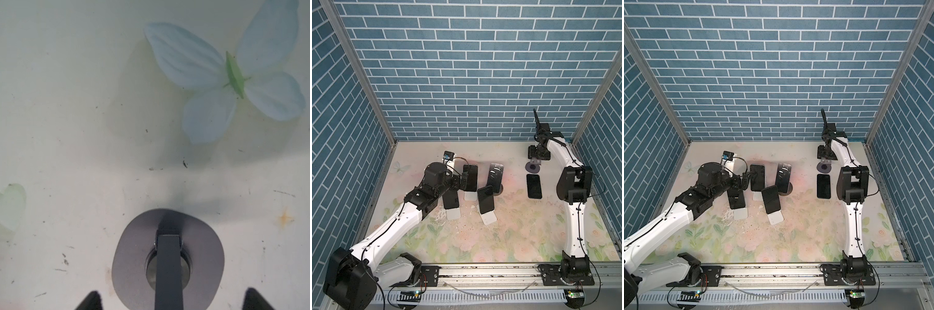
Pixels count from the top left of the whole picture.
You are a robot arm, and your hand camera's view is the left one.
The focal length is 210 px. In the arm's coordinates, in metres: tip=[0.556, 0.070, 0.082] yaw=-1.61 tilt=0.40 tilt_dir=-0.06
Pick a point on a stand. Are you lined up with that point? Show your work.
Stand: pixel (131, 269)
Going straight down, the gripper lands at: (168, 287)
Gap right in the picture: about -0.028 m
Gap up in the picture: about -0.017 m (measured in the arm's xy plane; from this camera angle, the point appears above the landing spot)
Picture right, in the arm's axes = (cos(yaw), sin(yaw)) = (cos(-1.61), sin(-1.61)) = (-0.039, -0.999)
Picture up, in the arm's axes = (-sin(yaw), cos(yaw)) = (0.999, -0.039)
Move = gap right * picture right + gap up * picture up = -0.028 * (-0.039, -0.999) + (-0.017) * (0.999, -0.039) = (-0.016, 0.029) m
New position = tip + move = (0.556, 0.070) + (-0.016, 0.029) = (0.540, 0.099) m
Distance to move = sqrt((-0.016)^2 + 0.029^2) = 0.033 m
Lined up (within 0.02 m)? 0.033 >= 0.02, so no
